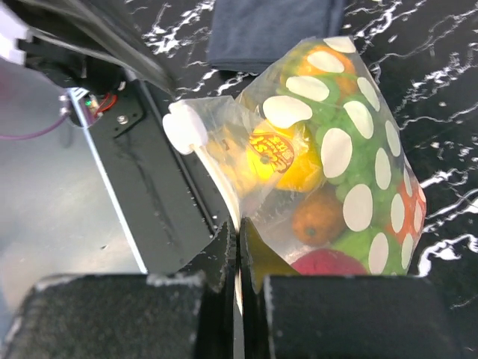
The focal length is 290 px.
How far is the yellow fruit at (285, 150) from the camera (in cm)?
16.4
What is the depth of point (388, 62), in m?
0.362
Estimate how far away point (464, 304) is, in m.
0.315
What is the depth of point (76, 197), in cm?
49.5
